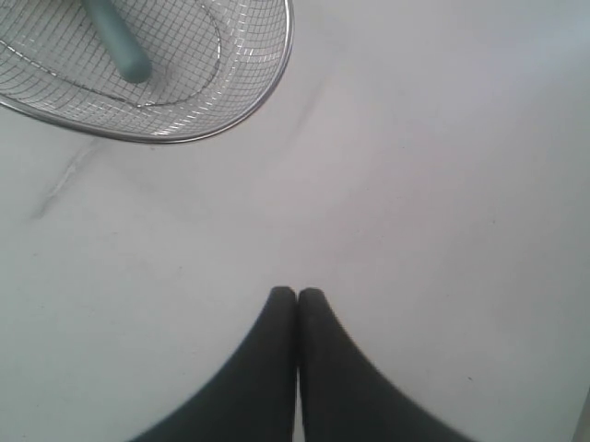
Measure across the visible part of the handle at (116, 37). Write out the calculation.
Physical span ≈ 2.2 cm
Edges: (104, 45), (129, 31)
Apparent span = sqrt((129 - 104)^2 + (45 - 31)^2) = 29 px
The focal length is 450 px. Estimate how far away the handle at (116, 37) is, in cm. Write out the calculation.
Distance from the camera = focal length * physical span / apparent span = 450 * 2.2 / 29 = 34.1 cm
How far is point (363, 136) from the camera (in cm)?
41.3
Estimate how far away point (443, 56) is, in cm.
44.6
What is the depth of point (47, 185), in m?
0.338
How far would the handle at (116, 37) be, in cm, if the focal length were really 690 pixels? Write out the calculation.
Distance from the camera = focal length * physical span / apparent span = 690 * 2.2 / 29 = 52.3 cm
